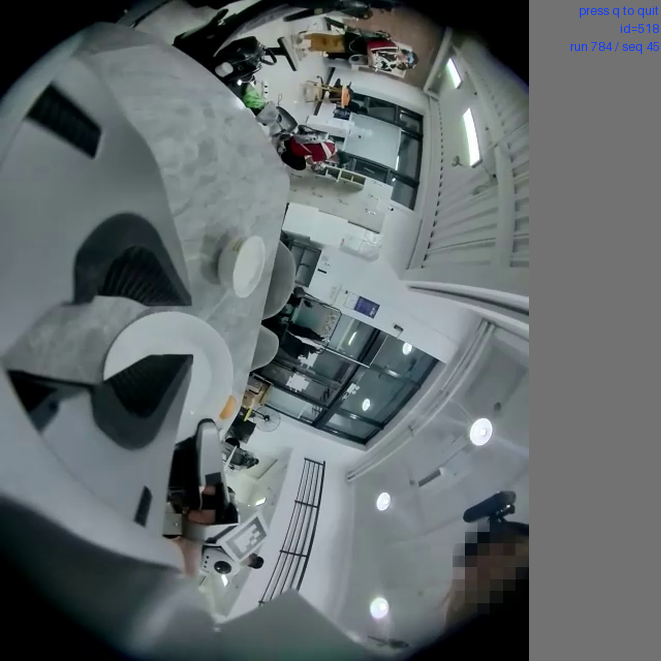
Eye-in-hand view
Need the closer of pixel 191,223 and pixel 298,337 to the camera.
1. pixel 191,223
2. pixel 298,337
1.
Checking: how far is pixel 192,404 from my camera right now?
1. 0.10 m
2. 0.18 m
2.
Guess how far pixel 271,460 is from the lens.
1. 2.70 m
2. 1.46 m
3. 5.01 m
3.
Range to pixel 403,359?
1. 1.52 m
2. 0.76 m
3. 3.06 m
3.
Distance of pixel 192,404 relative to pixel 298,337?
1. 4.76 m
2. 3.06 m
2.
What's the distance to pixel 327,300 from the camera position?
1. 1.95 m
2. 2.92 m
2.
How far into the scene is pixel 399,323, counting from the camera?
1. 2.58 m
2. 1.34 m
1.
